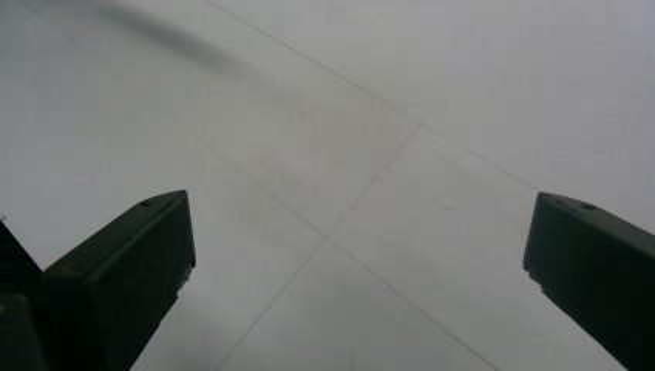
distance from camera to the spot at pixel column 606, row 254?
61 mm.
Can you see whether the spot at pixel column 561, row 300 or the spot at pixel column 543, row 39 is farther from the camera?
The spot at pixel column 543, row 39.
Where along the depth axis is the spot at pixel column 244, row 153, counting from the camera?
204 mm.
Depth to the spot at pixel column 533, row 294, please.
162 mm.
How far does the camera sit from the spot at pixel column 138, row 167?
203 mm.
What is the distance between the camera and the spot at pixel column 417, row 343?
155 mm.
